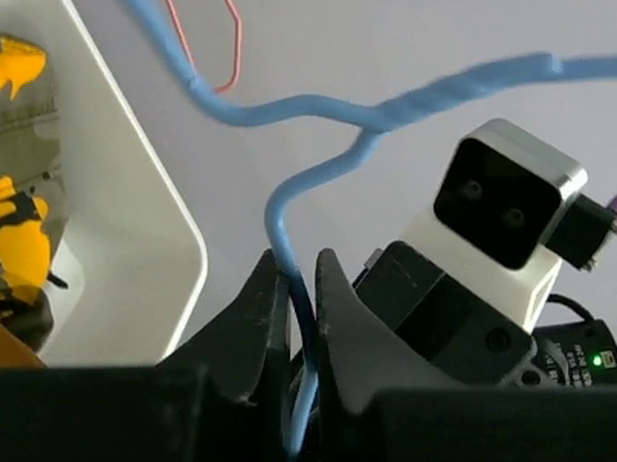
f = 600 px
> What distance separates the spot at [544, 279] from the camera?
~214 millimetres
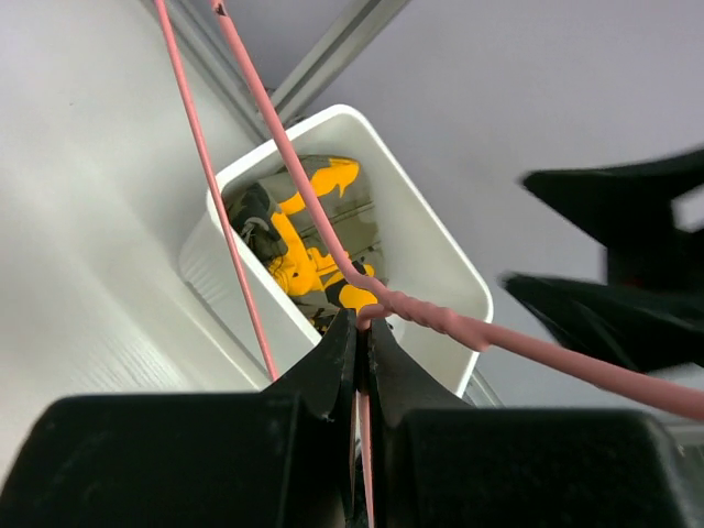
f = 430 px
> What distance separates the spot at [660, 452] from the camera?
~32 millimetres
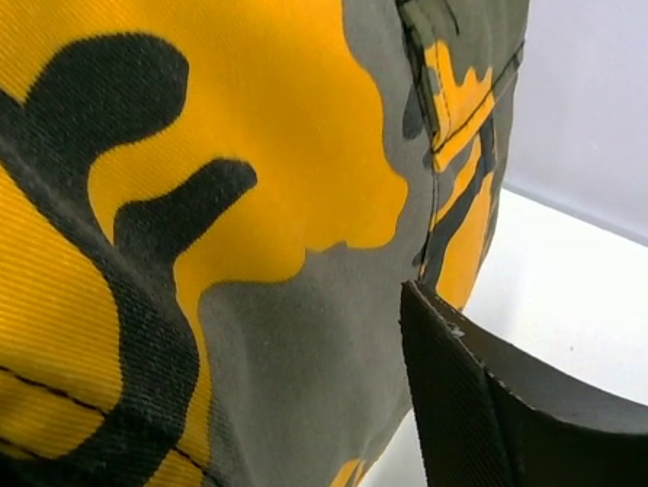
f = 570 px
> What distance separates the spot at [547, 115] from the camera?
~576 millimetres
